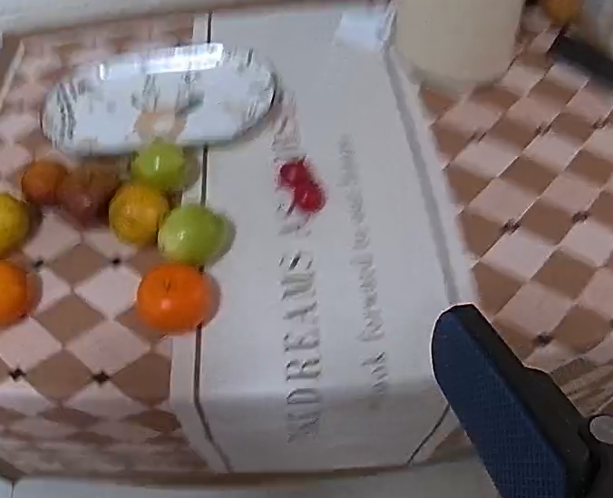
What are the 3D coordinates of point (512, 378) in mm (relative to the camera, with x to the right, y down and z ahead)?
(36, 23, 92)

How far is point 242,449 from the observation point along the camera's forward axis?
21.75 inches

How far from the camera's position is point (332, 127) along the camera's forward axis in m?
0.604

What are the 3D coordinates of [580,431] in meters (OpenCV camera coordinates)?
(0.045, 0.030, 0.079)

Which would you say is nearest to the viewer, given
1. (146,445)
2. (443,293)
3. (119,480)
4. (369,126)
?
(443,293)

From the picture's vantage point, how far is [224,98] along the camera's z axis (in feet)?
2.041

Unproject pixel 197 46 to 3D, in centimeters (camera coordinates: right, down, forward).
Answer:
(-14.0, -26.4, 68.8)

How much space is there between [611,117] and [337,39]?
368mm

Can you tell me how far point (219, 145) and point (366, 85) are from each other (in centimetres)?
18.9

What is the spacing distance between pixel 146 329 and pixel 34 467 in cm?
33.8

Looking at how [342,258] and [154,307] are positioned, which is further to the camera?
[342,258]

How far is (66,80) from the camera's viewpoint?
66.7 centimetres

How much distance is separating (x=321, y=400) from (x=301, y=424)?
5.6 cm

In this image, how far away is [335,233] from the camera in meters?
0.533

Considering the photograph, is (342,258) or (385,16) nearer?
(342,258)

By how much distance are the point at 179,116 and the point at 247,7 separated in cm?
23.4

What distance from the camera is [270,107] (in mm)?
588

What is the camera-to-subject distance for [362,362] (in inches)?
18.28

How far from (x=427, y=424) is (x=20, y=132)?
57.6 centimetres

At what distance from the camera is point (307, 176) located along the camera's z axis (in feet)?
1.796

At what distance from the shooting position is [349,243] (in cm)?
52.6

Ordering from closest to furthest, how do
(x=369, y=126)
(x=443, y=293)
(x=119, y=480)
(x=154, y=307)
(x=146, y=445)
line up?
(x=154, y=307)
(x=443, y=293)
(x=146, y=445)
(x=369, y=126)
(x=119, y=480)

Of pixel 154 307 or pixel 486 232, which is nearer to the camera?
pixel 154 307
